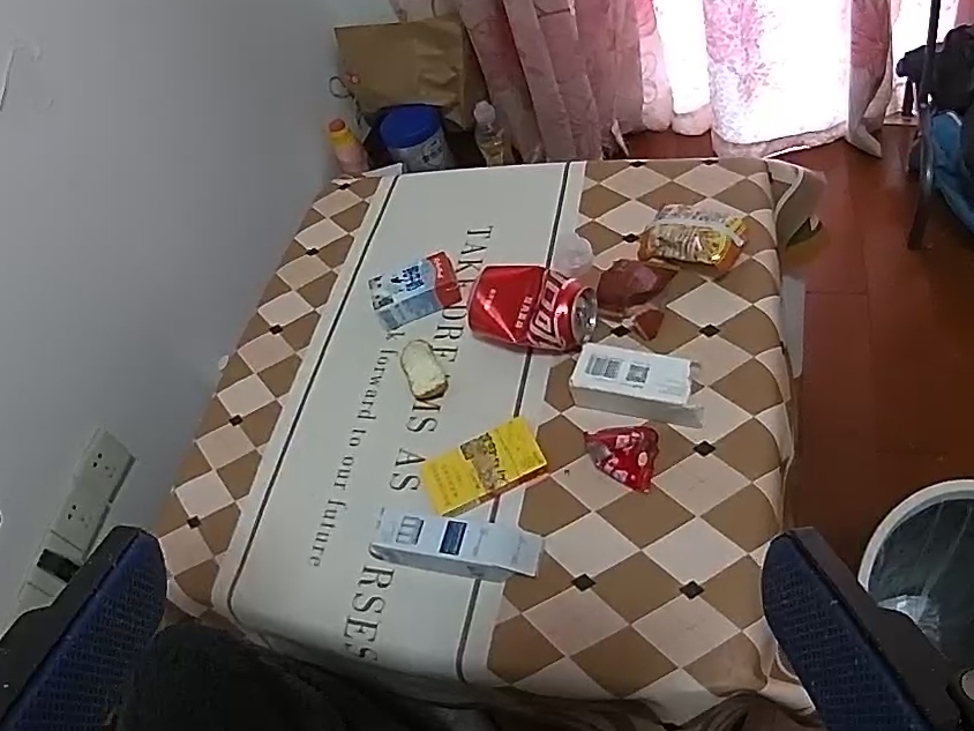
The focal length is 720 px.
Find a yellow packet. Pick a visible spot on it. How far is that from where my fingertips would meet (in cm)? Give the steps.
Where the fingertips would meet: pixel (468, 524), depth ~ 12.9 cm
Yellow packet: pixel (485, 469), depth ~ 58.2 cm
Ahead = object depth - fingertip depth = 58.2 - 12.9 = 45.3 cm
Right of the fingertips ~ 1.8 cm
Down from the fingertips ~ 8.1 cm
Distance = sqrt(ahead**2 + right**2 + down**2) = sqrt(45.3**2 + 1.8**2 + 8.1**2) = 46.1 cm
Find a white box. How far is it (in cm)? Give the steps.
Pixel: (635, 385)
Edges: (573, 370), (693, 394)
Apparent span = sqrt((693 - 573)**2 + (394 - 370)**2) = 122 px
Real span ~ 10.1 cm
Distance from the camera = focal length * real span / apparent span = 720 * 10.1 / 122 = 59.6 cm
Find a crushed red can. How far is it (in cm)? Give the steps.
Pixel: (534, 307)
Edges: (469, 293), (597, 324)
Apparent span = sqrt((597 - 469)**2 + (324 - 293)**2) = 132 px
Real span ~ 11.9 cm
Distance from the camera = focal length * real span / apparent span = 720 * 11.9 / 132 = 64.9 cm
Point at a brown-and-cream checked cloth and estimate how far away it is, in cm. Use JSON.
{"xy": [713, 561], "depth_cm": 48.4}
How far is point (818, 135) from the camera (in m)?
1.272
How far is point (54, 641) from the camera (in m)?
0.076
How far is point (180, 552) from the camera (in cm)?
62.7
